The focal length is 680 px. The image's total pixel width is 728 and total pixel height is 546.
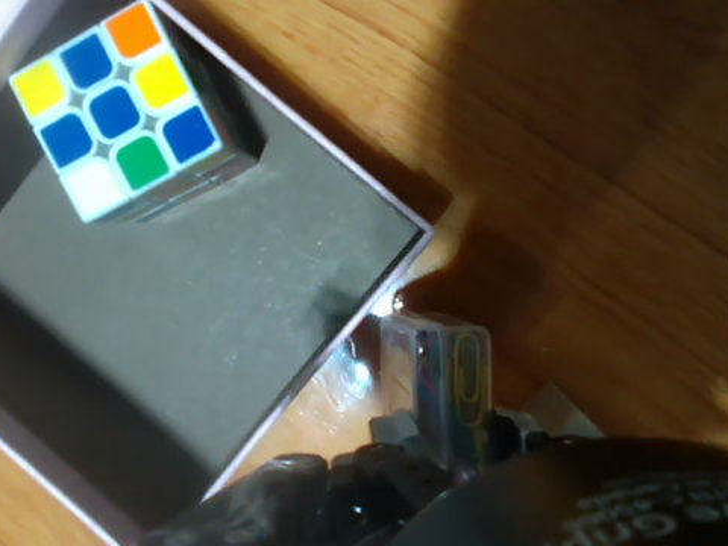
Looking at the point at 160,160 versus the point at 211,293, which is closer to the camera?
the point at 160,160

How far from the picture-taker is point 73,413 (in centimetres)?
25.5

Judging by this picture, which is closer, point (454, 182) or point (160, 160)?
point (160, 160)

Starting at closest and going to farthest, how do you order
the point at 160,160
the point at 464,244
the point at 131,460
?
the point at 160,160, the point at 131,460, the point at 464,244

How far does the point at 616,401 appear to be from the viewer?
277mm

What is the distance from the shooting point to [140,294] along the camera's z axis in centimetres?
28.4

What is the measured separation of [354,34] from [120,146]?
0.106 metres

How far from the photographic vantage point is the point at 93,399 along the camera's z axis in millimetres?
273

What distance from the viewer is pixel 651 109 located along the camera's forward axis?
0.884 ft

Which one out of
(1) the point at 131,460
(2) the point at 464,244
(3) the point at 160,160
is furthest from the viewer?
(2) the point at 464,244

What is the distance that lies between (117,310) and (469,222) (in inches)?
5.90

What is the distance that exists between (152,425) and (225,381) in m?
0.035

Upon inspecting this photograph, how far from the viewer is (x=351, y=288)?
0.279 meters

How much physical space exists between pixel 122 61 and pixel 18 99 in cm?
4.8

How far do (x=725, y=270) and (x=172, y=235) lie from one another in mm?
219

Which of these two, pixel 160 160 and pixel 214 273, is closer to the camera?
pixel 160 160

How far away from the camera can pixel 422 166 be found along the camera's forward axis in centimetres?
27.6

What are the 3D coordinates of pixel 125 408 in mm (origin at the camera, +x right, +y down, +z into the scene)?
(-99, 56, 281)

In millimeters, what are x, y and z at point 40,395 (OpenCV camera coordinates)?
(-119, 45, 249)

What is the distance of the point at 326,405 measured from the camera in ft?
0.933

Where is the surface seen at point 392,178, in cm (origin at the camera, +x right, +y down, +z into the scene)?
(1.1, -3.8, 27.7)

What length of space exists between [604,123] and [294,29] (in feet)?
0.416

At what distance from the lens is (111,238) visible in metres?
0.283
